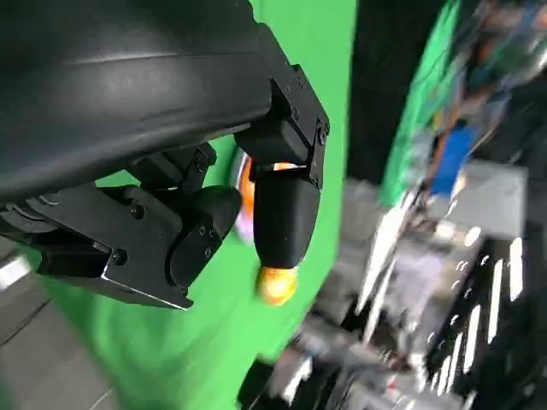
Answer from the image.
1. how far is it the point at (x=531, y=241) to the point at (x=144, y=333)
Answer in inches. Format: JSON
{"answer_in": 119.1}
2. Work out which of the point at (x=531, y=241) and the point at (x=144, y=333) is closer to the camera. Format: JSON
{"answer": "point at (x=144, y=333)"}
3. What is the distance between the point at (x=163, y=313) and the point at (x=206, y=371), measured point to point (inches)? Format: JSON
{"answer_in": 7.0}
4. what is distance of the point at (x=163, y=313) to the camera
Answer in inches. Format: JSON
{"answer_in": 13.9}
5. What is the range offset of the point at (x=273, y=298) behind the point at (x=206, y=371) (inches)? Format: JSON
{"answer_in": 2.9}
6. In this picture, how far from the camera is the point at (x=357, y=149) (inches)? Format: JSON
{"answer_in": 45.9}
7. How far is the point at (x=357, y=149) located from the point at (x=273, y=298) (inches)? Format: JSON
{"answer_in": 30.0}
